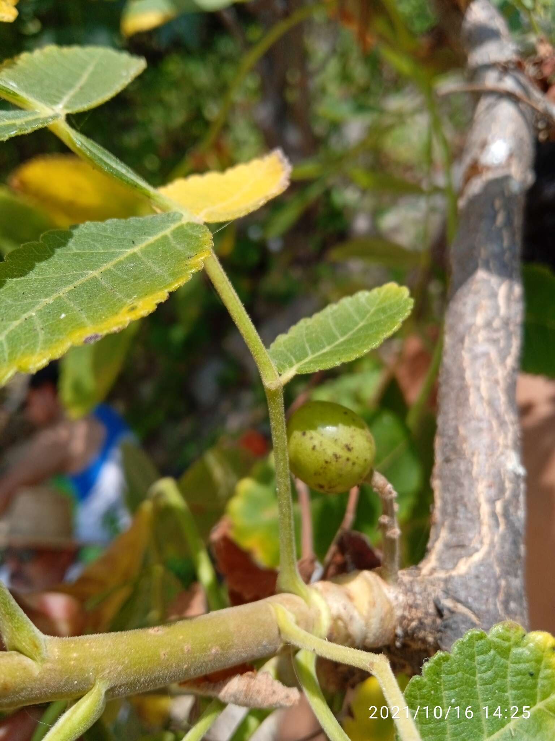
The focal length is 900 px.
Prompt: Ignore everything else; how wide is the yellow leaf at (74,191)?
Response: 22 millimetres

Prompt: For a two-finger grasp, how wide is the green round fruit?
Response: 20 millimetres

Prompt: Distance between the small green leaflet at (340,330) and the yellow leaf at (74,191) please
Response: 135 millimetres

